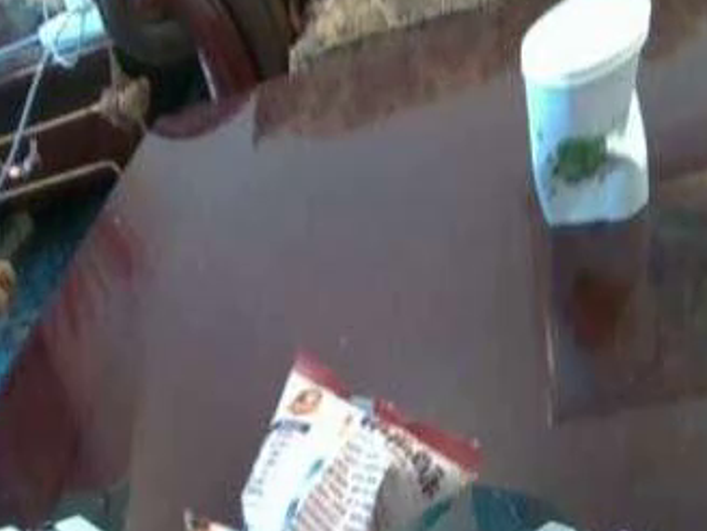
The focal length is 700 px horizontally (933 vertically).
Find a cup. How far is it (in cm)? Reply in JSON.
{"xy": [583, 50], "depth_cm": 34.1}
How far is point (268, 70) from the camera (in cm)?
119.3
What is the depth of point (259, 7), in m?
1.17
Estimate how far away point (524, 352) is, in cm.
32.4
